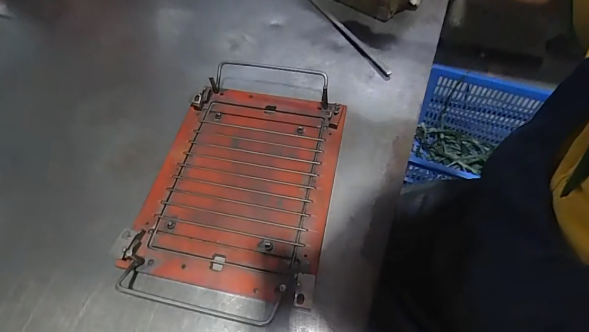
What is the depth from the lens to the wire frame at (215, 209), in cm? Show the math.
Edges: (252, 63), (206, 314)
Real span across the line of sight: about 34.5 cm
Span in the image = sqrt((252 - 206)^2 + (314 - 63)^2) = 255 px
Focal length: about 340 px
Depth = focal length * real span / span in the image = 340 * 34.5 / 255 = 46.0 cm
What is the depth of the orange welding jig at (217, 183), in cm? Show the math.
Edges: (257, 92), (211, 289)
Real span across the line of sight: about 27.3 cm
Span in the image = sqrt((257 - 211)^2 + (289 - 92)^2) = 202 px
Depth = focal length * real span / span in the image = 340 * 27.3 / 202 = 46.0 cm
